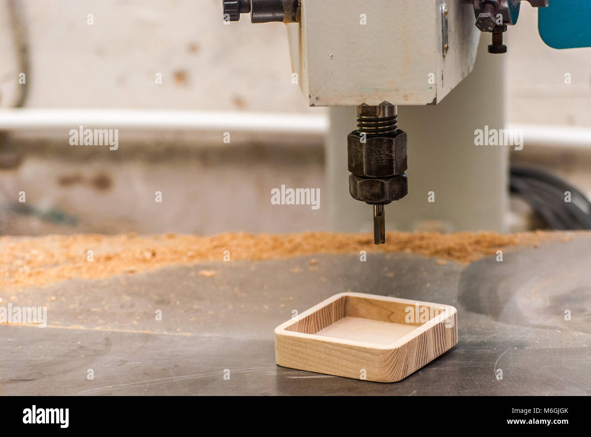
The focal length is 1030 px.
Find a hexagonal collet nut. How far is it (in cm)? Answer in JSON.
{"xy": [377, 155], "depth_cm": 121.8}
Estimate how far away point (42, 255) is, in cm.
173.5
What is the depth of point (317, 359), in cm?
124.7
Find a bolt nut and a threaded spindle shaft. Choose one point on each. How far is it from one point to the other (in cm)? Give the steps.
Bolt nut: pixel (378, 189), depth ≈ 122.8 cm
Threaded spindle shaft: pixel (377, 119), depth ≈ 121.9 cm
Offset across the image ≈ 8.1 cm
Depth offset = 122.8 - 121.9 = 0.9 cm
Total distance = sqrt(offset across the image^2 + depth offset^2) = sqrt(8.1^2 + 0.9^2) = 8.1 cm
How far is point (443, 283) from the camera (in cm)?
154.9
